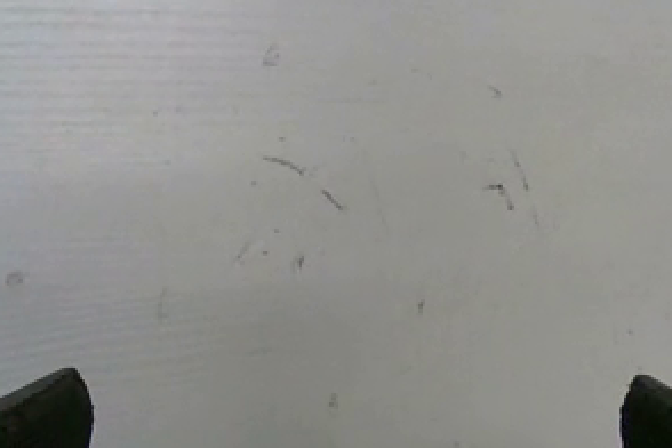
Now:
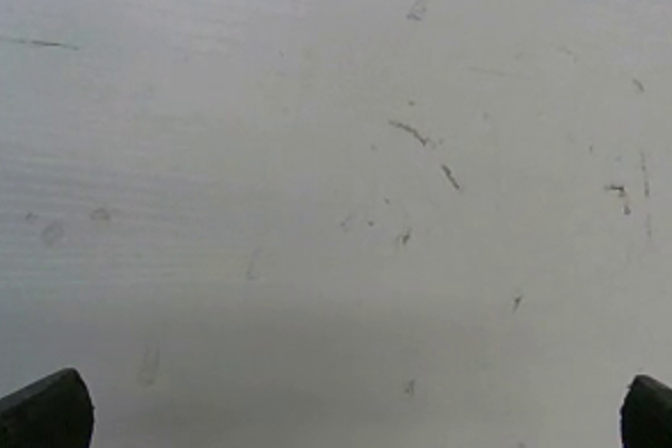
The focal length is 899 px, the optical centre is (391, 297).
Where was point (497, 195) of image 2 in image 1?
[380, 210]
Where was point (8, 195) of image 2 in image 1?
out of view
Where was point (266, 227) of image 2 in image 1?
[167, 269]
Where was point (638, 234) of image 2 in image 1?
[527, 227]
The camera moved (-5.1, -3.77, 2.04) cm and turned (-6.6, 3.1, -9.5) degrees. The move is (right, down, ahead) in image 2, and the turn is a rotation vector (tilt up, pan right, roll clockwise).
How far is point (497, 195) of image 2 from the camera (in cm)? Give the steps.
Match in image 1: (380, 210)
Lens distortion: small
With the camera's turn undone = (380, 210) rotated by (6.6, -3.1, 9.5) degrees = (354, 99)
Parallax in x = 354 - 497 = -143 px
Pixels from centre = 354 - 391 = -37 px
Depth = (focal length · move right - pixels from centre · move ahead) / parallax = (899 · (-5.1) - (-37) · 2.04) / (-143) = (-4584.9 - (-75.48)) / (-143) = -4509.42 / (-143) = 31.5 cm
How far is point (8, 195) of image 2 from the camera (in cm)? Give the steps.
Match in image 1: out of view, so can't triangulate
Depth by eye ≈ 26.6 cm
